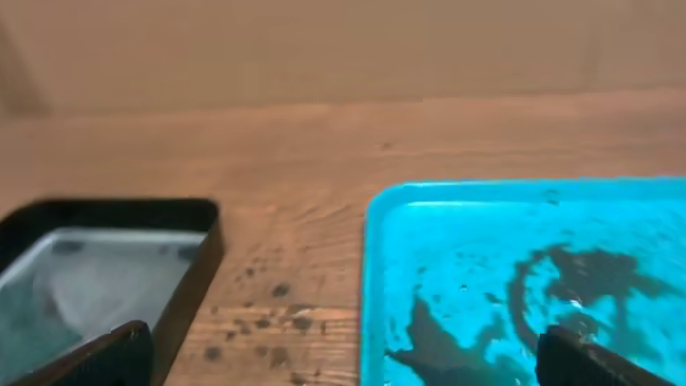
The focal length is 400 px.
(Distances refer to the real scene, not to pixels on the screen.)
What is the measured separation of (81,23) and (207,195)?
356 mm

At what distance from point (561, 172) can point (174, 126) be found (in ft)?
1.619

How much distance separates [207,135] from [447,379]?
42.8cm

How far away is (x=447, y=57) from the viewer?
21.45 inches

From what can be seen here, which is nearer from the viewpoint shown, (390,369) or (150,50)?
(390,369)

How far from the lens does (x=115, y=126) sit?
58.0cm

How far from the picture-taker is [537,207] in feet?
1.145

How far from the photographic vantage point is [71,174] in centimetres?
46.7

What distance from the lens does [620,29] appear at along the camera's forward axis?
1.673 feet

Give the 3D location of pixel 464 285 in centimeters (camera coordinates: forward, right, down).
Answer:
(28.2, 8.8, 6.7)

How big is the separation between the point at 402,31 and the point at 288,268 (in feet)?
1.215

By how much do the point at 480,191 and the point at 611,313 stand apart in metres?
0.143

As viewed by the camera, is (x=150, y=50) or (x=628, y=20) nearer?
(x=628, y=20)

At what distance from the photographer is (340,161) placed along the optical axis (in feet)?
1.462

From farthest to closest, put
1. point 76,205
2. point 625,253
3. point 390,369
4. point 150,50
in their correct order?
point 150,50 > point 76,205 > point 625,253 > point 390,369

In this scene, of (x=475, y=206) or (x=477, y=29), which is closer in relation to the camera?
(x=475, y=206)

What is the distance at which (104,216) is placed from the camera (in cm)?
34.8

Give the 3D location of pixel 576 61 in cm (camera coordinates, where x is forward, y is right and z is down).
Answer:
(53.6, 31.8, -17.9)

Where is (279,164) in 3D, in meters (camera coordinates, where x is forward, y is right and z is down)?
(0.451, -0.072, -0.031)

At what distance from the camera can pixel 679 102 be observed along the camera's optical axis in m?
0.505

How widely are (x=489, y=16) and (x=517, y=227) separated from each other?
318mm

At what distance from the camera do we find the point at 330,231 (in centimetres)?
34.9

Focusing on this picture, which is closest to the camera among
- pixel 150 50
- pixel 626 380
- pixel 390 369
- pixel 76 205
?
pixel 626 380
